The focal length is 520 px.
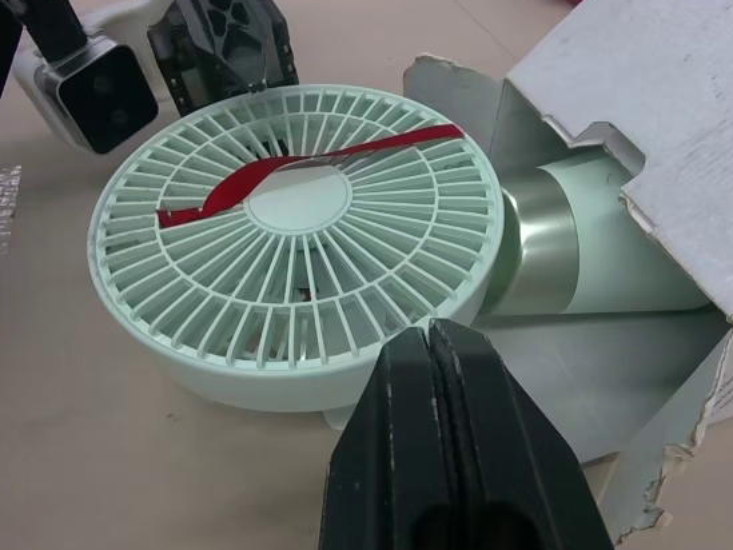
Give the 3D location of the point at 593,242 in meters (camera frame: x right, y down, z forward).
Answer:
(0.079, -0.011, 0.181)

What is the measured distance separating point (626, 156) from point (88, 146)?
0.224 metres

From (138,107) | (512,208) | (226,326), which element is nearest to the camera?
(226,326)

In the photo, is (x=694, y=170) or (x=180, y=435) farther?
(x=180, y=435)

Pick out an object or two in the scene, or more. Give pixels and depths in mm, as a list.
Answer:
- red strip (240,184): 176 mm

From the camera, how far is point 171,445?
0.196m

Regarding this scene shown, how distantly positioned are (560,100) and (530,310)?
0.075 meters

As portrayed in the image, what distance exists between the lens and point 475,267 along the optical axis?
144 millimetres

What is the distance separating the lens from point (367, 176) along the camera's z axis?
0.176m

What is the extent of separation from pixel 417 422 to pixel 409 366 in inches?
0.42

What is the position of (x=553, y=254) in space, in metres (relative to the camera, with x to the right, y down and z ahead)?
(0.065, -0.007, 0.180)

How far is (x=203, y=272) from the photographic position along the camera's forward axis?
5.97 inches

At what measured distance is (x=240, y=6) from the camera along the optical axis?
0.696 ft

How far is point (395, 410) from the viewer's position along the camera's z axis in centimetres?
6.5

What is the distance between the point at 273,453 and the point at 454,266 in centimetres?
10.3

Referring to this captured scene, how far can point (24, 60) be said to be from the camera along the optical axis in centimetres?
23.3

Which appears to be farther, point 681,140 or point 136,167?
point 136,167

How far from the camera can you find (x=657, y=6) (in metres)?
0.175
